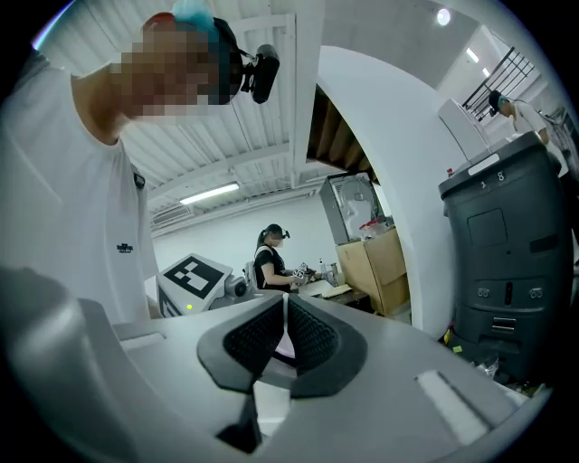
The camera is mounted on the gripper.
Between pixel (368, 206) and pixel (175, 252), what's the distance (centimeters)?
That's roughly 468.7 cm.
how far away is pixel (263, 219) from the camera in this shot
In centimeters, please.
That's 346.2 cm.
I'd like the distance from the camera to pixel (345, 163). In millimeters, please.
It's about 2199 mm away.
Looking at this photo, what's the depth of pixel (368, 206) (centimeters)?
About 150.5 cm from the camera.
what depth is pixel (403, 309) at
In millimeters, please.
It's roughly 633 mm from the lens.
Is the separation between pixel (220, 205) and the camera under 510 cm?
yes
